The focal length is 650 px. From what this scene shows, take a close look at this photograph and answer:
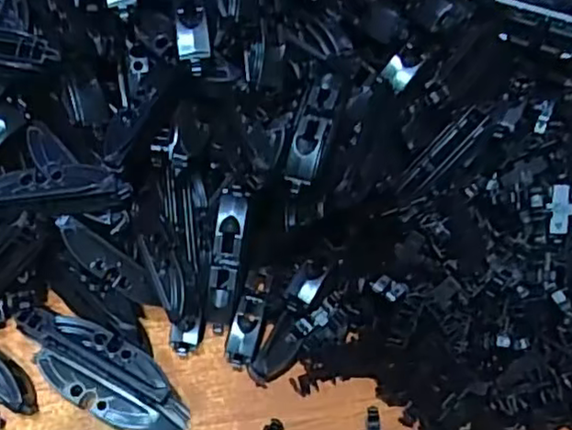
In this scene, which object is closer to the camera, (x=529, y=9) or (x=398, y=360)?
(x=398, y=360)

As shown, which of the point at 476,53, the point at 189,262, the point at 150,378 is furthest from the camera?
the point at 476,53

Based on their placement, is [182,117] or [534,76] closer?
[182,117]

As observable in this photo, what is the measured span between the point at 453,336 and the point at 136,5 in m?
0.238

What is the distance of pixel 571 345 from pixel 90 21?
0.305 meters

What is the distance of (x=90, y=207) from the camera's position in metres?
0.315

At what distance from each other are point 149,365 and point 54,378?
0.178ft

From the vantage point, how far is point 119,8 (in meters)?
0.343

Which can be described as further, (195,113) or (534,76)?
(534,76)

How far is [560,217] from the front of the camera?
37.5cm

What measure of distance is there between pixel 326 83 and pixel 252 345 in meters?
0.149

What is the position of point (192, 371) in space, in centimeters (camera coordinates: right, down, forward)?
(-5.3, 8.8, 35.1)

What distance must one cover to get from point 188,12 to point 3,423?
23.0cm

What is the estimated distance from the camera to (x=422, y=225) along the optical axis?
14.20 inches

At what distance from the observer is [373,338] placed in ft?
1.191

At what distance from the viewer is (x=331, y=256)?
36.6 cm

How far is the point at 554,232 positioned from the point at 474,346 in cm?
8.1

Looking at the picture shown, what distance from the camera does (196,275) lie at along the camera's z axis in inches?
13.62

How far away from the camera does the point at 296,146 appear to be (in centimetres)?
35.6

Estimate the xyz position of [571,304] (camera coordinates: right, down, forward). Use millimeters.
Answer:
(147, 49, 354)

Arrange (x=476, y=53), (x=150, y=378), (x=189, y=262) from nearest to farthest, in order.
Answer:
(x=150, y=378) → (x=189, y=262) → (x=476, y=53)

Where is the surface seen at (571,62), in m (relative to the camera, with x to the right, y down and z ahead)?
(0.161, -0.084, 0.410)

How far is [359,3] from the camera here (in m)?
0.388
